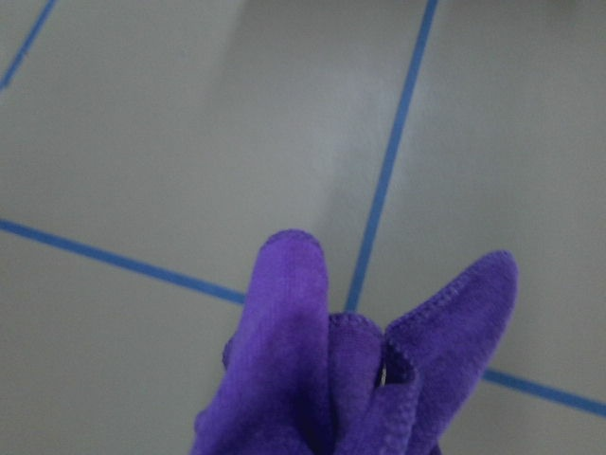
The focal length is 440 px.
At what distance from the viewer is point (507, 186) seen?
0.41 meters

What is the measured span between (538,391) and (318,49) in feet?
1.28

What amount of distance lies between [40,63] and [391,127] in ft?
1.30

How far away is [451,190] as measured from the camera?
416 mm

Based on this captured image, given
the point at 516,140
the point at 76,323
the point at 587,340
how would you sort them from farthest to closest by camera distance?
the point at 516,140 > the point at 76,323 > the point at 587,340

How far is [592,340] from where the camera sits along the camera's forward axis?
1.201 ft

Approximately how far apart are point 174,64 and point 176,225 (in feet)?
0.61

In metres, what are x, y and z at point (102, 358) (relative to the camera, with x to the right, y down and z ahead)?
(-0.177, 0.117, 0.385)

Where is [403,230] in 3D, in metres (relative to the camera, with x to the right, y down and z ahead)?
(0.092, 0.004, 0.406)

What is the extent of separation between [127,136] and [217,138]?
95 millimetres

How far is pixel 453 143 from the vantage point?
43.1 centimetres

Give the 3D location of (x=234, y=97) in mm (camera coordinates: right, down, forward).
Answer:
(-74, -136, 463)

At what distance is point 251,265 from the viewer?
0.40 m

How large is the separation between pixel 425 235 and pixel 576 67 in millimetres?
246

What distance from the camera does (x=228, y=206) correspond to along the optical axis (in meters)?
0.42

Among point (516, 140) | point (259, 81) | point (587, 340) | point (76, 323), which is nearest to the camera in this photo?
point (587, 340)

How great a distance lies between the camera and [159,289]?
15.79 inches

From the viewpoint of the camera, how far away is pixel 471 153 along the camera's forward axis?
0.43m

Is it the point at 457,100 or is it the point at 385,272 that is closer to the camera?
the point at 385,272

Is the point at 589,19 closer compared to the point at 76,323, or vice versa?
the point at 76,323

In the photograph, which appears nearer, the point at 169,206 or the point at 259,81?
the point at 169,206

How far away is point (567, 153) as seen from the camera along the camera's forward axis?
0.42 meters

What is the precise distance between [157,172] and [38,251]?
0.14 metres
